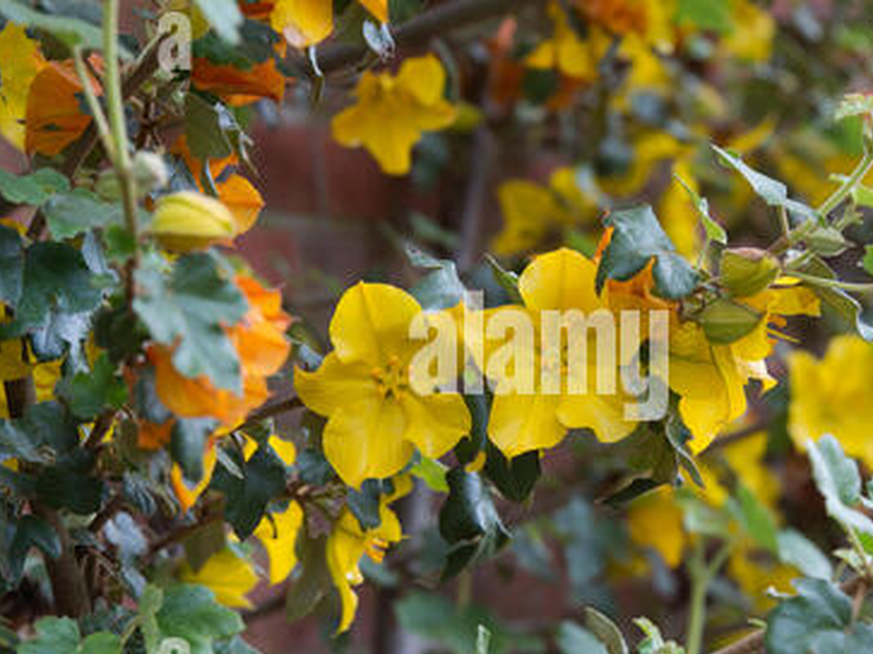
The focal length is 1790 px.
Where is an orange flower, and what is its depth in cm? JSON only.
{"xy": [251, 357], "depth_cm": 45.4}
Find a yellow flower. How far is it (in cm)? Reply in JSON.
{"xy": [527, 361], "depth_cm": 50.8}
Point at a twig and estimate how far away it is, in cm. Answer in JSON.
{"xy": [758, 635], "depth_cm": 50.9}
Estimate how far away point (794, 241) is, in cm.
50.6
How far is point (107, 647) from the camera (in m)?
0.489
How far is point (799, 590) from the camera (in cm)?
49.3
